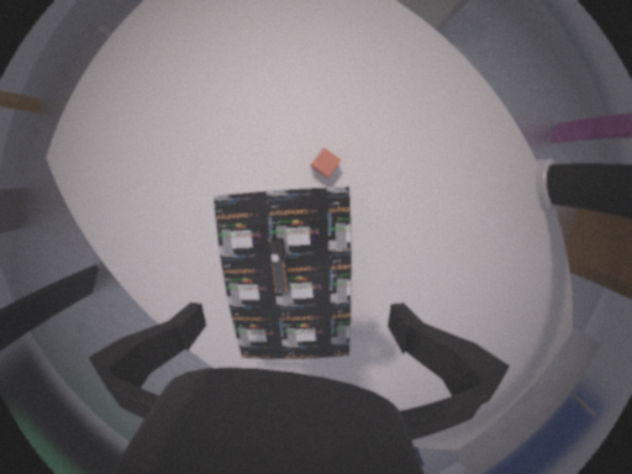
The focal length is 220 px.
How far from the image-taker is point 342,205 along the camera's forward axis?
7.79 inches

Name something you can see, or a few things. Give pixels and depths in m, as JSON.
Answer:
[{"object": "cube", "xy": [325, 162], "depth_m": 0.201}, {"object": "battery", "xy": [278, 264], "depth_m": 0.191}, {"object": "book", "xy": [310, 270], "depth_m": 0.208}]

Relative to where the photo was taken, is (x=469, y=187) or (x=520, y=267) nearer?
(x=469, y=187)

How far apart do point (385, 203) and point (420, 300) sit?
136mm

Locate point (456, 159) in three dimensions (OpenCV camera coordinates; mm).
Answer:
(175, -96, 224)

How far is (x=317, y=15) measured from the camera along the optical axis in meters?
0.18

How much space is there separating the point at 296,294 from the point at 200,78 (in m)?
0.28

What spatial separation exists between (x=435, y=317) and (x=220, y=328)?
0.29 metres

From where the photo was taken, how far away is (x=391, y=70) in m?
0.20

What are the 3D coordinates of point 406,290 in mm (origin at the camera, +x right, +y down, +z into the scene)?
(113, 67, 252)

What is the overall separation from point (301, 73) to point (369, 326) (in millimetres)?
318

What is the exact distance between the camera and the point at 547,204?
0.22 metres

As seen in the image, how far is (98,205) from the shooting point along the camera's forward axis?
0.21 metres

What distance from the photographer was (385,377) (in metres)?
0.28

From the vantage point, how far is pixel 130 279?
0.782 ft

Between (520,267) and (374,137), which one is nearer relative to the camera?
(374,137)

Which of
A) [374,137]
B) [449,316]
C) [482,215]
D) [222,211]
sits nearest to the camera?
[222,211]

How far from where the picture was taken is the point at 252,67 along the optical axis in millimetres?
196
